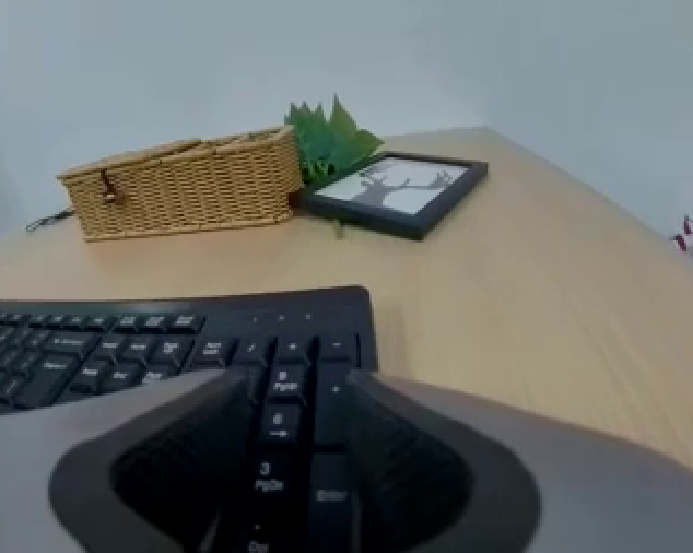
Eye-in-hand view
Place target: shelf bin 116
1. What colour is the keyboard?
Black
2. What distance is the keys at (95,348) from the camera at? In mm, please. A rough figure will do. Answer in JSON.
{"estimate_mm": 146}
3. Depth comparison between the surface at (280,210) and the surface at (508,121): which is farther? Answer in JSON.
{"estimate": "surface at (508,121)"}
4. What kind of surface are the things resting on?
A light wood-look tabletop
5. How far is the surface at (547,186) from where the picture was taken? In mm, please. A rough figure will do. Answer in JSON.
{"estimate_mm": 332}
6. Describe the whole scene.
A black keyboard sits on a light wood-look table, with the gripper's two fingers in front of it. Behind it are a tan wicker basket with a lid, some green leaves and a dark picture frame lying at an angle. The walls behind are plain and pale.
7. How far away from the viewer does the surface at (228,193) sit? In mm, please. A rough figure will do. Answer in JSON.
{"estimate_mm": 318}
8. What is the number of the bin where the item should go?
116
